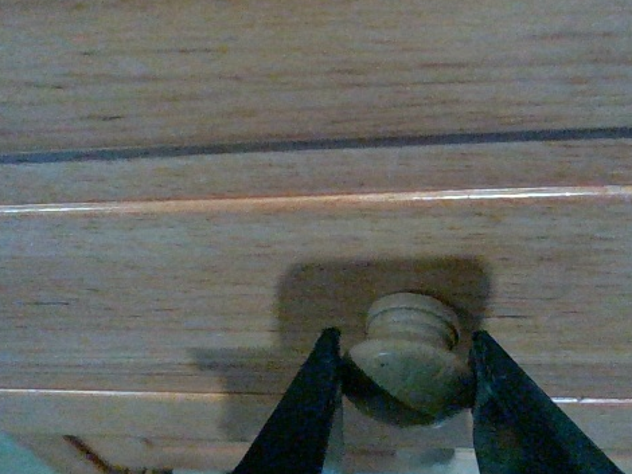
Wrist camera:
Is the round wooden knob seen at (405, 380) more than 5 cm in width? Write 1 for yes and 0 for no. 0
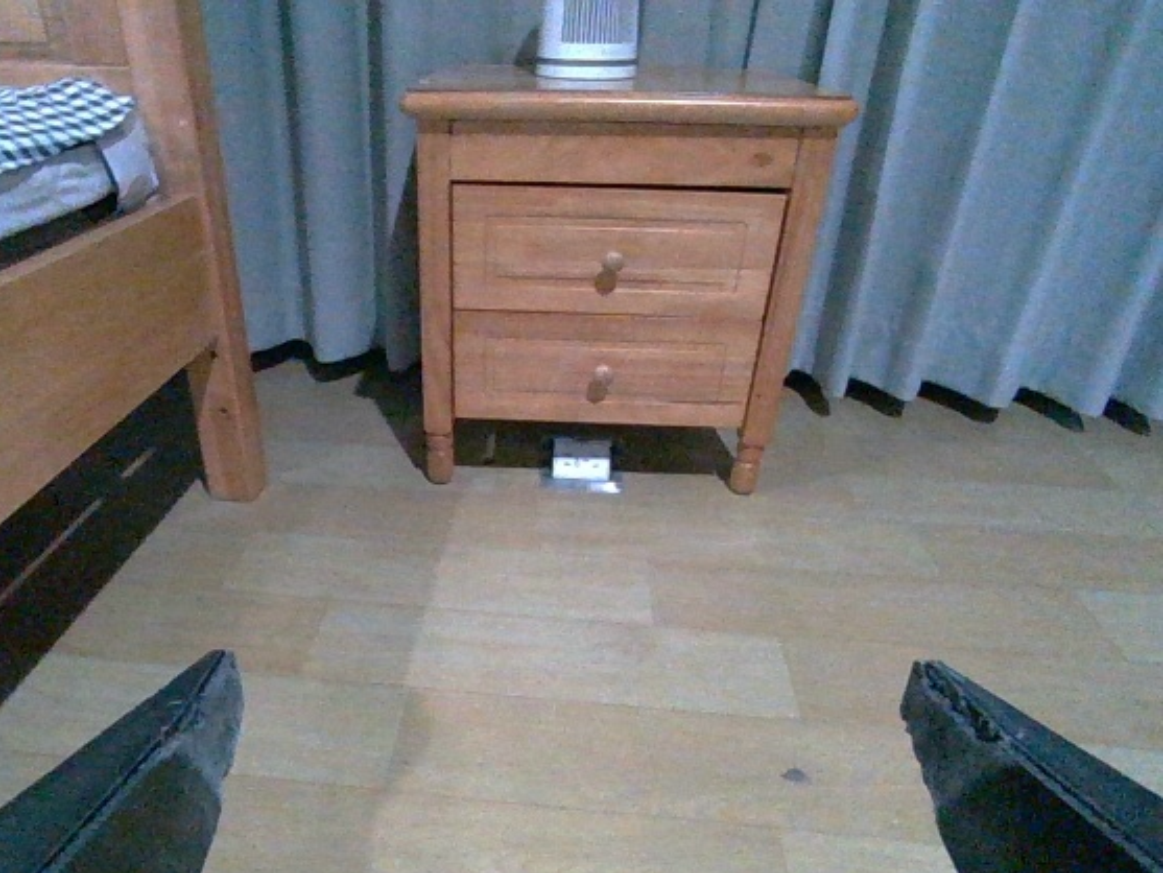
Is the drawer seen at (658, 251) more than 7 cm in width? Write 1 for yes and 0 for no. 1
